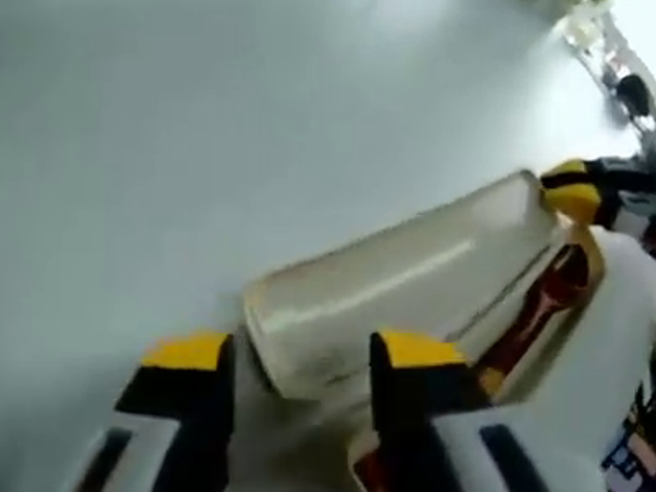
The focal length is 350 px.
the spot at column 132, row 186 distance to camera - 13 cm
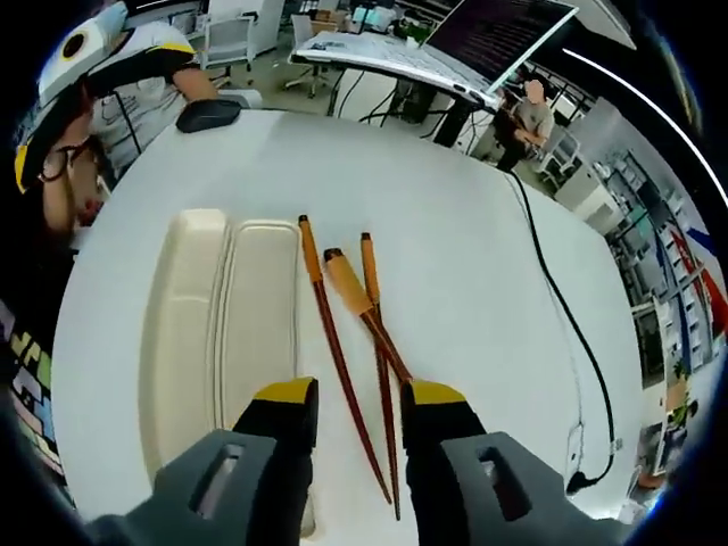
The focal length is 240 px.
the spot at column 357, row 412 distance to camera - 13 cm
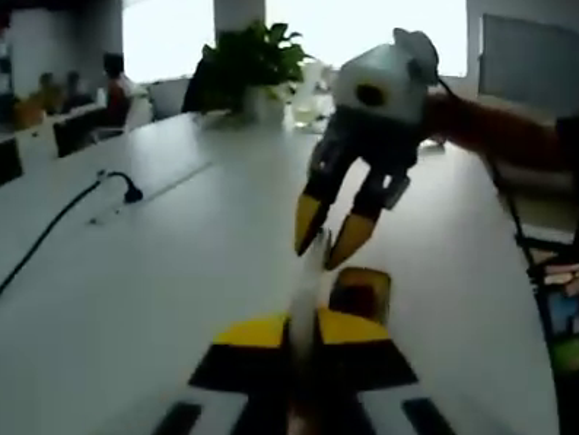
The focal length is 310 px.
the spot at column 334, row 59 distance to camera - 243 cm
